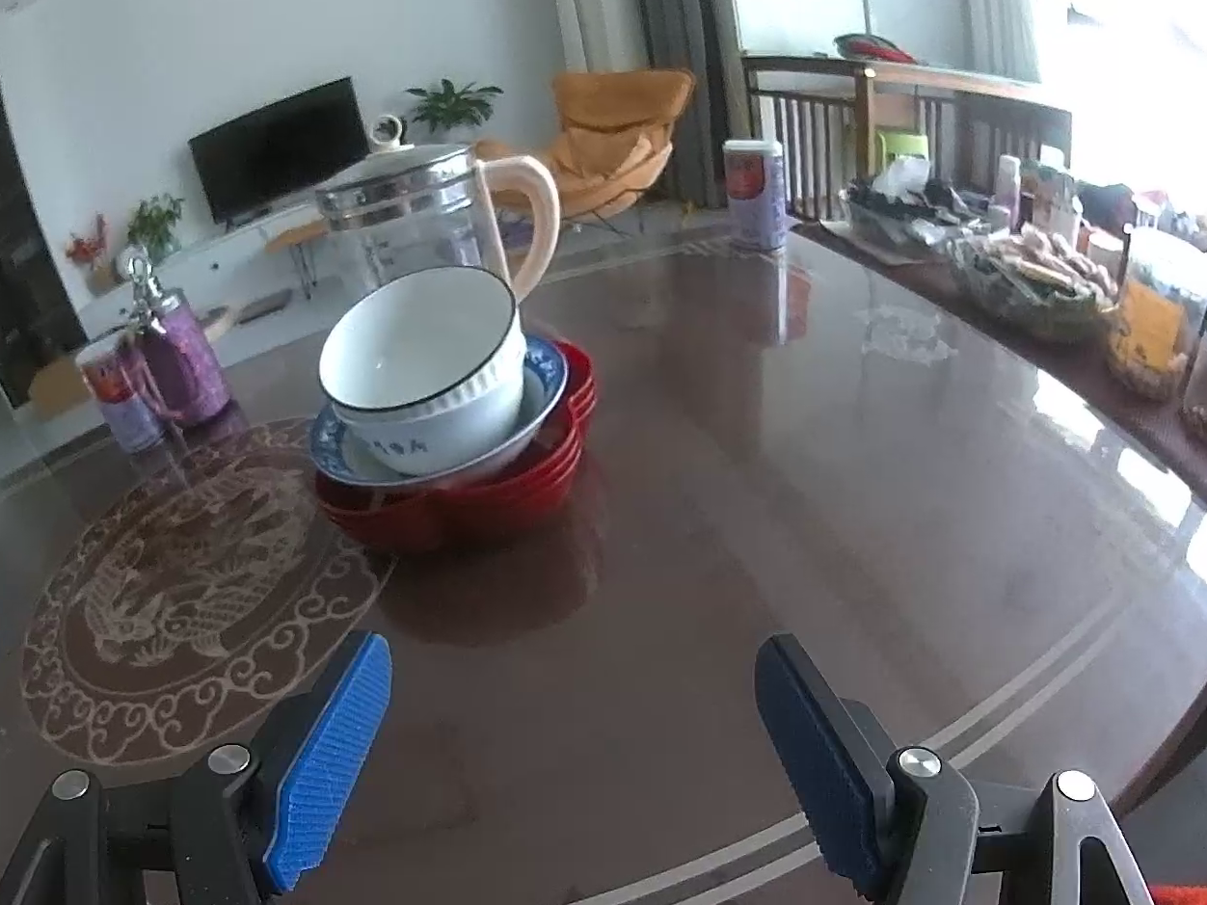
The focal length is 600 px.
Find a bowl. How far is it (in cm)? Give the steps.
Location: (420, 367)
Edges: (341, 418), (520, 324)
Span in pixels = √((520 − 341)² + (418 − 324)²) = 202 px
Physical span ≈ 10.2 cm
Depth = focal length × physical span / span in pixels = 600 × 10.2 / 202 = 30.3 cm
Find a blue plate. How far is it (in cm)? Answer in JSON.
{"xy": [340, 455], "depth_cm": 31.8}
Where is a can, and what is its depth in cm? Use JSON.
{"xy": [753, 163], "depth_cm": 54.2}
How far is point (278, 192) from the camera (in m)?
2.431
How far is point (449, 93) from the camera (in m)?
2.394
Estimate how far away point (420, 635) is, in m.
0.286
